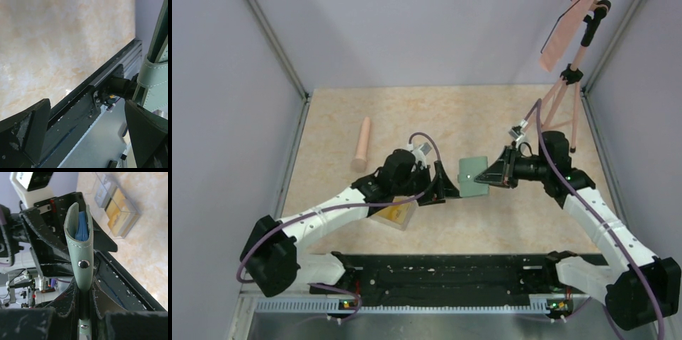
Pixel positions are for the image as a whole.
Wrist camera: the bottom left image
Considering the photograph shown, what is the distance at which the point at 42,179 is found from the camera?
8.38 inches

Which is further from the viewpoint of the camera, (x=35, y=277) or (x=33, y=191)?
(x=35, y=277)

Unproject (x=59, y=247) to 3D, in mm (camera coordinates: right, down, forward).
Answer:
(-32, -11, 198)

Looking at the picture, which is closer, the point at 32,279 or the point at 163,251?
the point at 163,251

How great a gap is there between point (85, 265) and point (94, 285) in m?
0.023

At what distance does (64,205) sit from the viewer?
0.248 metres

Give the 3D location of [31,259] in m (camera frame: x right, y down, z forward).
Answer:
(-0.183, 0.011, 0.539)

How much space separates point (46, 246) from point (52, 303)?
5.74 inches

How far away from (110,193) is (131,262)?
21.3 cm

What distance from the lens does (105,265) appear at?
20.84 inches

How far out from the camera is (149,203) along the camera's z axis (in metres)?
0.344

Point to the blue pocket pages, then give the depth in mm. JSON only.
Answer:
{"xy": [81, 231], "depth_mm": 97}

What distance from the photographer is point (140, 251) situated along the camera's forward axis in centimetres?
37.6

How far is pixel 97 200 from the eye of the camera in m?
0.500

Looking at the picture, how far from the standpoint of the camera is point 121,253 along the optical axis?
0.443m

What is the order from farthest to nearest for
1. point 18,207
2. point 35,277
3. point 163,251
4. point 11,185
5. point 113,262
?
point 35,277 > point 18,207 > point 11,185 > point 113,262 > point 163,251

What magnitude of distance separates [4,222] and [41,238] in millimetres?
90

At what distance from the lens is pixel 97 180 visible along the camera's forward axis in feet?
1.768
